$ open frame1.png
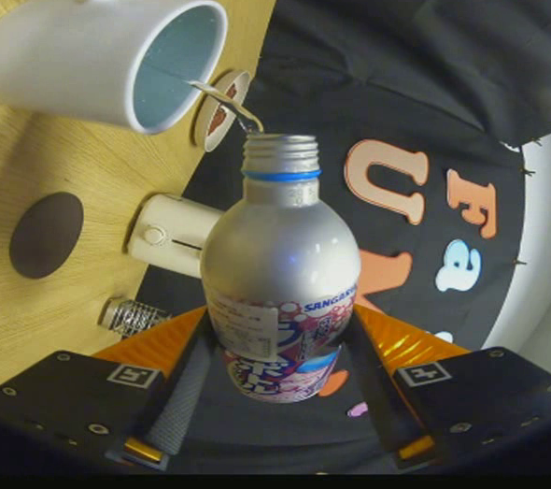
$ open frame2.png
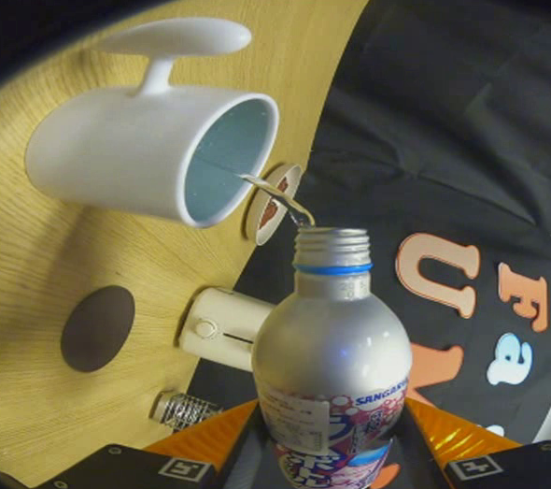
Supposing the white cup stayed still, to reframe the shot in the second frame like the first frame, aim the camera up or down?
Down.
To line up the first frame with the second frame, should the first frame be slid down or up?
Down.
